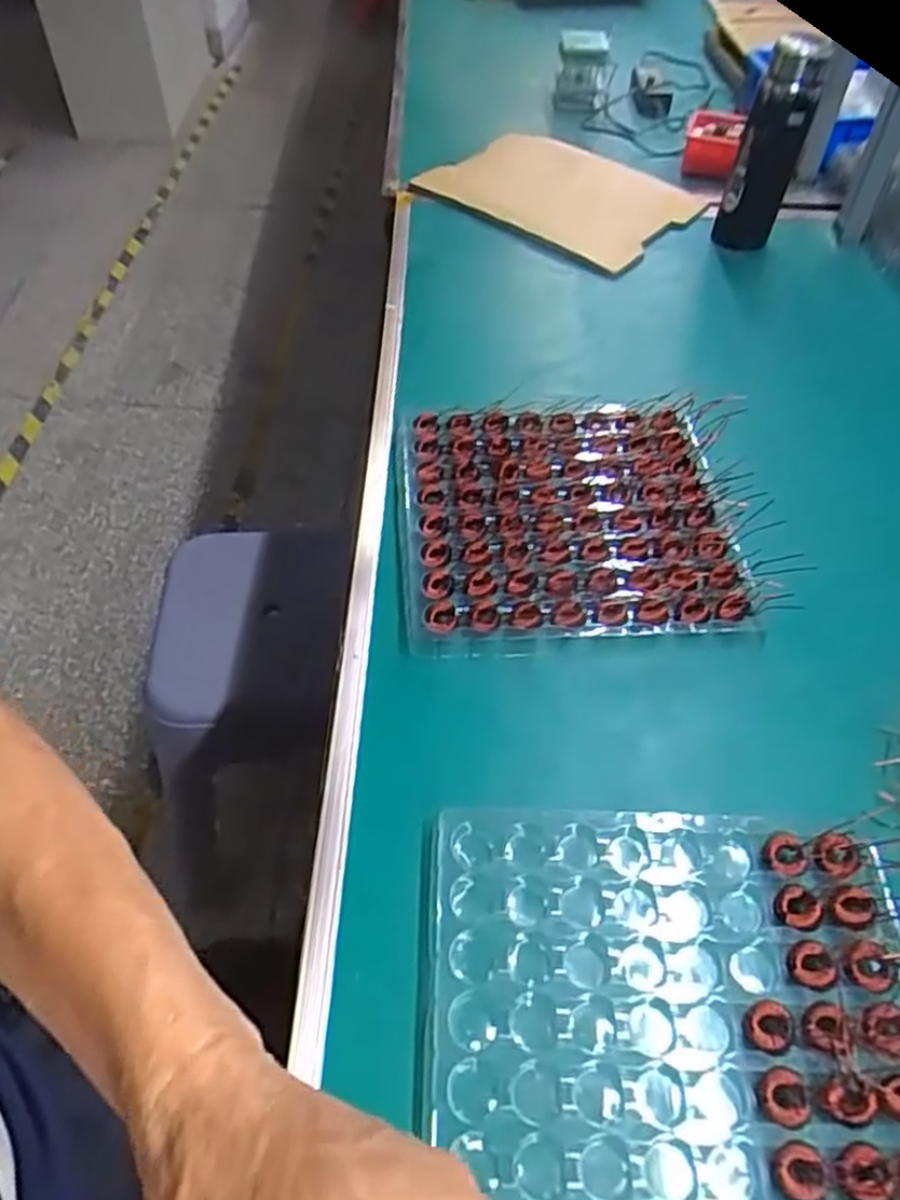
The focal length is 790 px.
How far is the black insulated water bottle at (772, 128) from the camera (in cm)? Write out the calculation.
Opposite edges: (809, 34), (733, 251)
Real span ≈ 31.1 cm
Span in the image = sqrt((809 - 733)^2 + (251 - 34)^2) = 230 px
Depth = focal length * real span / span in the image = 790 * 31.1 / 230 = 106.8 cm
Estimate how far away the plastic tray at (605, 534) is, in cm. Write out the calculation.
Opposite edges: (401, 516), (746, 507)
Real span ≈ 31.2 cm
Span in the image = sqrt((746 - 401)^2 + (516 - 507)^2) = 345 px
Depth = focal length * real span / span in the image = 790 * 31.2 / 345 = 71.4 cm
